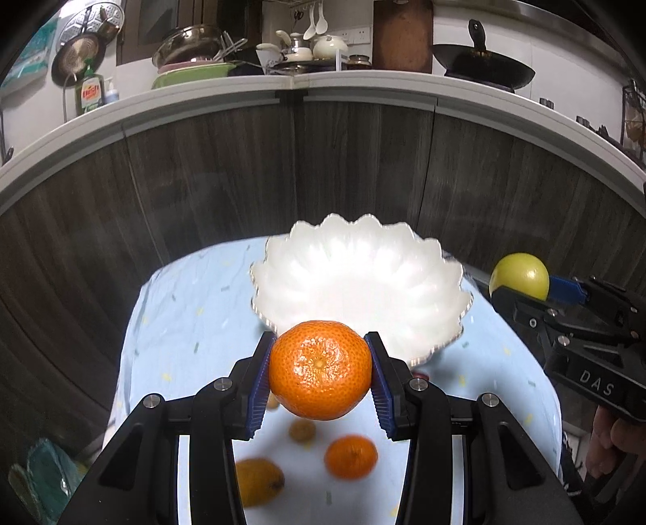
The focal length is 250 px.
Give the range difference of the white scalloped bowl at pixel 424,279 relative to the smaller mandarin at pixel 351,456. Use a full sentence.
The distance from the camera to the white scalloped bowl at pixel 424,279 exceeds that to the smaller mandarin at pixel 351,456 by 7.5 inches.
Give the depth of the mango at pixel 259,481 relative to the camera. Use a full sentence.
In camera coordinates, the mango at pixel 259,481 has a depth of 5.8 inches.
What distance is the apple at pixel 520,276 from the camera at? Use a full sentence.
Along the camera's viewing axis, the apple at pixel 520,276 is 4.7 inches out.
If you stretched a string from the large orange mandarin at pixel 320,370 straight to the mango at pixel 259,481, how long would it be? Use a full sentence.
The estimated distance from the mango at pixel 259,481 to the large orange mandarin at pixel 320,370 is 6.2 inches.
